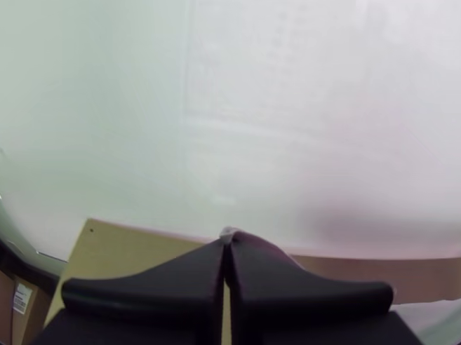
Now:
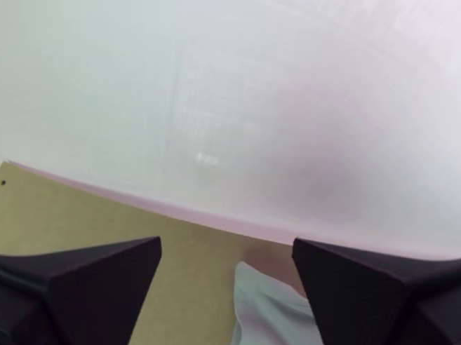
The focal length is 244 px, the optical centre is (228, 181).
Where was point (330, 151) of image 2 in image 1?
[257, 202]
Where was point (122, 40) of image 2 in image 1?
[164, 170]
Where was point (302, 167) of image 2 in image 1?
[247, 210]
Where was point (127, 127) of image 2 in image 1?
[168, 201]
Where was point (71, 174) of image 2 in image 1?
[136, 223]
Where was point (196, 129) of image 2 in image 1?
[197, 200]
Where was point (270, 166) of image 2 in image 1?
[233, 212]
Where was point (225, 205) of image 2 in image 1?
[218, 232]
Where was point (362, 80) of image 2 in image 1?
[258, 174]
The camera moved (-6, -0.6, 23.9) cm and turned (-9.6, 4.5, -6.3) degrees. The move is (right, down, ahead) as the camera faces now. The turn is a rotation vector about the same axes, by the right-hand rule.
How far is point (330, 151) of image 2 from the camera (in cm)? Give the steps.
In image 1: (257, 202)
Lens distortion: too large to triangulate
Depth by eye ≈ 17.2 cm
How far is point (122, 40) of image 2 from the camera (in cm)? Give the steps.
In image 1: (164, 170)
Lens distortion: too large to triangulate
Depth by eye ≈ 11.5 cm
